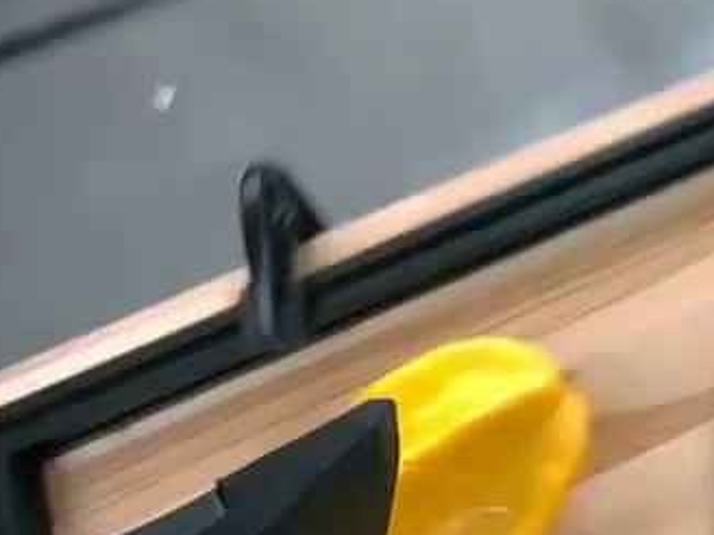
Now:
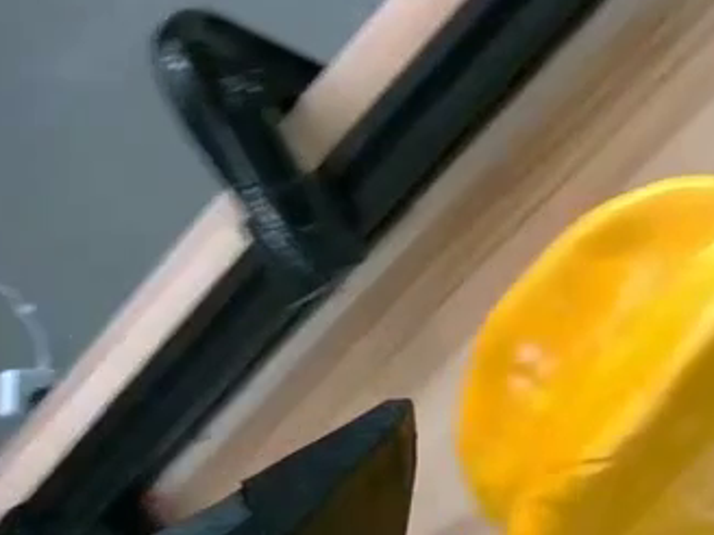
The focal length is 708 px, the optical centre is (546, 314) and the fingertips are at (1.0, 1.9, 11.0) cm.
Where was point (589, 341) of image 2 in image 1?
[419, 408]
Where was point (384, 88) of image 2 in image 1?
[356, 252]
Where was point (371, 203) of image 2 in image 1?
[326, 311]
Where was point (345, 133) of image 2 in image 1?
[325, 267]
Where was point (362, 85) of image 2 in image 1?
[345, 246]
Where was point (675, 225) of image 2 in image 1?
[496, 365]
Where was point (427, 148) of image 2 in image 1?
[372, 294]
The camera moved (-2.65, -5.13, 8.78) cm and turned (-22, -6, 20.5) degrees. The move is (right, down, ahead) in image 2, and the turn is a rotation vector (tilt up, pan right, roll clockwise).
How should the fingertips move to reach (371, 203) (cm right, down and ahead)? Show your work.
Same point in image 1: (326, 311)
Lens distortion: small
Without the rotation = (326, 311) rotated by (22, 6, -20.5) degrees = (358, 104)
Parallax in y = 104 - 203 = -99 px
Pixels from centre = 104 - 314 = -210 px
Depth = (focal length * move down - pixels from centre * move ahead) / parallax = (708 * (-5.13) - (-210) * 8.78) / (-99) = (-3632.04 - (-1843.8)) / (-99) = -1788.24 / (-99) = 18.1 cm
Right of the camera = (x - centre x) * depth / focal length = (371 - 546) * 18.1 / 708 = -4.5 cm
Down from the camera = (y - centre y) * depth / focal length = (203 - 314) * 18.1 / 708 = -2.8 cm
From the fingertips = (right, down, depth) - fingertips = (-4.5, -2.8, 18.1) - (1.0, 1.9, 11.0) = (-5.5, -4.7, 7.1) cm
Would closing now pinch that exact spot? no
